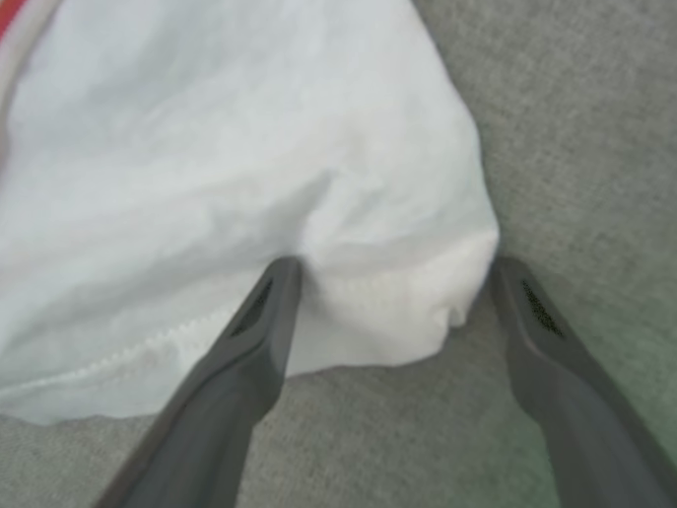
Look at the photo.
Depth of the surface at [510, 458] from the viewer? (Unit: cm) approx. 8.8 centimetres
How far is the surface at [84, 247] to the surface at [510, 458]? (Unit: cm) approx. 9.6 centimetres
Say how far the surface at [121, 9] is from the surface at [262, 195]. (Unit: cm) approx. 4.7 centimetres
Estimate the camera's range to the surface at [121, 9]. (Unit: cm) approx. 9.7 centimetres
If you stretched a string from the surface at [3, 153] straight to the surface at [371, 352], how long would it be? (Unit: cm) approx. 9.2 centimetres
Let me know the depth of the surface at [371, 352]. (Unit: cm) approx. 9.5 centimetres
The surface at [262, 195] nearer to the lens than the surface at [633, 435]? nope
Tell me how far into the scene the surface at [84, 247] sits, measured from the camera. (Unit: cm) approx. 10.6 centimetres
